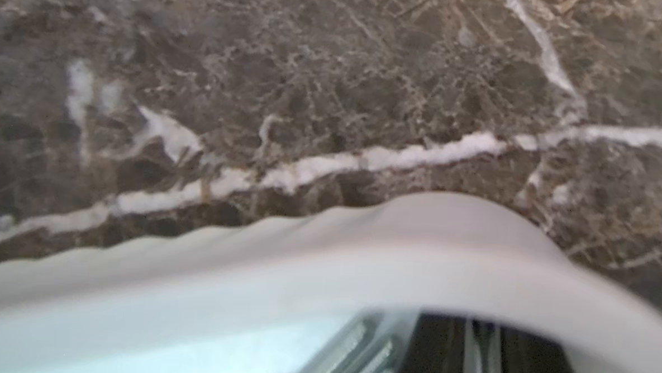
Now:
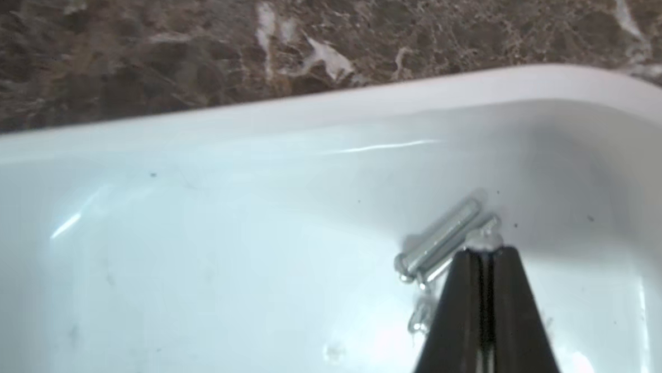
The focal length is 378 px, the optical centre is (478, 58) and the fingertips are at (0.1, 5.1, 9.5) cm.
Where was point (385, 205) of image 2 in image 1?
[247, 338]
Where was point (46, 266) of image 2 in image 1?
out of view
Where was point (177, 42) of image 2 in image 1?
out of view
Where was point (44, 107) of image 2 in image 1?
out of view
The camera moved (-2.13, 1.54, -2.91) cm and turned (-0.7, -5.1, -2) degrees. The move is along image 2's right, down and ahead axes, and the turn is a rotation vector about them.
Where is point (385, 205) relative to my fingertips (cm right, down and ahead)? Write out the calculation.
Same point in image 1: (247, 338)
Lens distortion: small
Corrected for the turn = (247, 338) rotated by (0.7, 5.1, 2) degrees = (284, 310)
Shift in y = 310 - 205 = 105 px
Pixels from centre = 310 - 58 = 252 px
Depth = (focal length * move down - pixels from centre * move ahead) / shift = (378 * 1.54 - 252 * (-2.91)) / 105 = (582.12 - (-733.32)) / 105 = 1315.44 / 105 = 12.5 cm
Right of the camera ≈ -3.1 cm
Down from the camera ≈ 4.6 cm
Offset = (right, down, depth) - fingertips = (-3.1, 4.6, 12.5) - (0.1, 5.1, 9.5) = (-3.2, -0.5, 3.0) cm
Would closing now pinch that exact spot? no
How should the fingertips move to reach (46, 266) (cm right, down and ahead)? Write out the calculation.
Same point in image 1: out of view, so can't triangulate
Depth ≈ 14.5 cm
Right of the camera ≈ -16.7 cm
Down from the camera ≈ 7.5 cm
Offset = (right, down, depth) - fingertips = (-16.7, 7.5, 14.5) - (0.1, 5.1, 9.5) = (-16.8, 2.4, 5.0) cm
Would closing now pinch that exact spot? no
